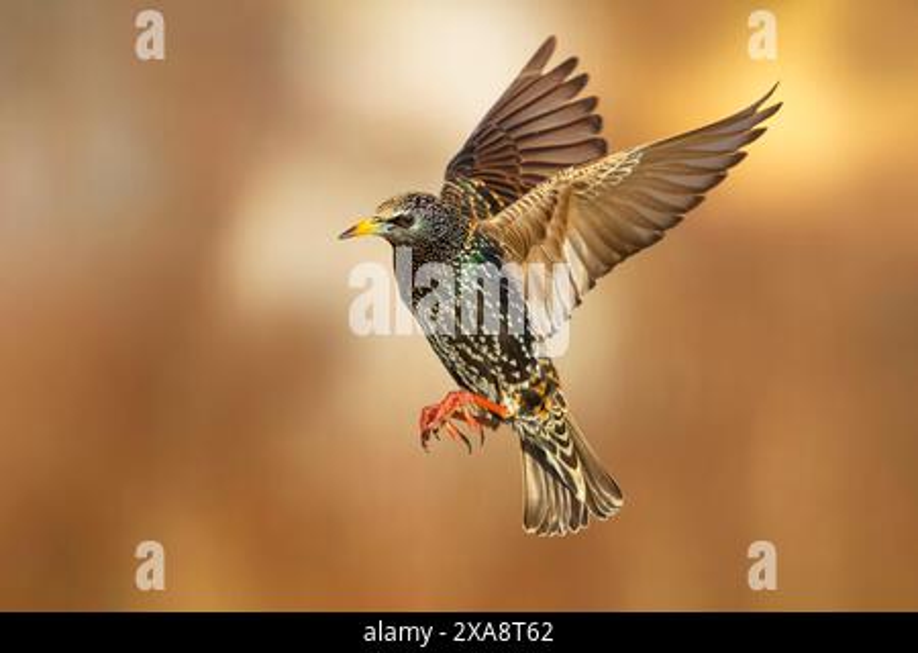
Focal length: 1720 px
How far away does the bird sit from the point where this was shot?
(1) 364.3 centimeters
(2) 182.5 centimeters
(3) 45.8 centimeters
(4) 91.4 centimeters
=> 4
